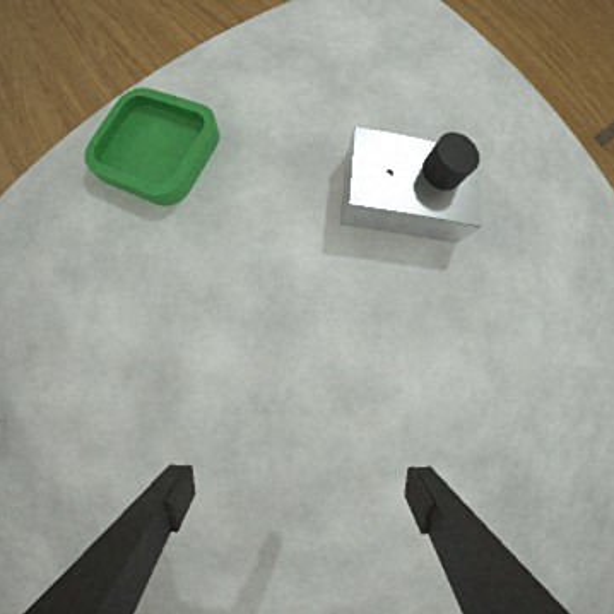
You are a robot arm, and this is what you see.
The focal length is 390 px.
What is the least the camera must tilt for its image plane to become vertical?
83 deg
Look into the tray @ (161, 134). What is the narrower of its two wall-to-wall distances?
6.1 centimeters
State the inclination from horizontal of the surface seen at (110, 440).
0 deg
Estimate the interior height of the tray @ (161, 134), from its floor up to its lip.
1.3 centimeters
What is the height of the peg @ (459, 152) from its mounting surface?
2.7 centimeters
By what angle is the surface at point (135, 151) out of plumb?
90 deg
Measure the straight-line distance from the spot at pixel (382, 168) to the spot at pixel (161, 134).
16.0 centimeters
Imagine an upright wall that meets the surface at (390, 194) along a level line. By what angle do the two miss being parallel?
90 deg
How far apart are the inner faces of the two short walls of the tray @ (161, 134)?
7.1 centimeters
